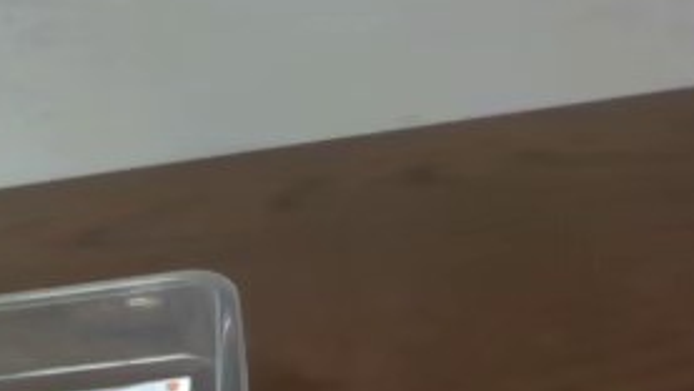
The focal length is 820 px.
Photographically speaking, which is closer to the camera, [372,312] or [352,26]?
[372,312]

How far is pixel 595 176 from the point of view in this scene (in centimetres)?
53.1

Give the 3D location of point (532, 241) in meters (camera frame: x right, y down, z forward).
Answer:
(0.099, 0.027, 0.472)

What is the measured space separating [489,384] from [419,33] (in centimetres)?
29.9

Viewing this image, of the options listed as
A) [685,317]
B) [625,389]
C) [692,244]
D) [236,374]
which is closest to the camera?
[236,374]

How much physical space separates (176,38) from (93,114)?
0.083 metres

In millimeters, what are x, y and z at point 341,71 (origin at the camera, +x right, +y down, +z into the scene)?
(-6, -88, 596)

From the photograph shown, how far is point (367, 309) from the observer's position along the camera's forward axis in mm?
424

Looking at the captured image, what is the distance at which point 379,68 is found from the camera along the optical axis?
23.62 inches

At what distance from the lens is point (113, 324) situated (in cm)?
29.6

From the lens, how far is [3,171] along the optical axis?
588 mm

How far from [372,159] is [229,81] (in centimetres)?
11.6

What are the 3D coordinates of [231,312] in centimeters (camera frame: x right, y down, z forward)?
(-4.2, 4.2, 28.7)

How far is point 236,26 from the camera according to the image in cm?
56.9

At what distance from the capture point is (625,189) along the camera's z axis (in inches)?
20.27

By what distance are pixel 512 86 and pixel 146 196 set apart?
0.900ft

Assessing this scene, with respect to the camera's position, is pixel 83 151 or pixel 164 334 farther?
pixel 83 151

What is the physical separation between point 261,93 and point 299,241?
0.147 metres

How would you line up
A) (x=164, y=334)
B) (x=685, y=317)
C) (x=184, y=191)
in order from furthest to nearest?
(x=184, y=191), (x=685, y=317), (x=164, y=334)

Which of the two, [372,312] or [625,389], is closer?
[625,389]

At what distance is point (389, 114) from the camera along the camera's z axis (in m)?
0.616

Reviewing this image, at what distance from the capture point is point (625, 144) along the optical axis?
56.6 cm

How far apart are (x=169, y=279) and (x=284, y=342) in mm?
127
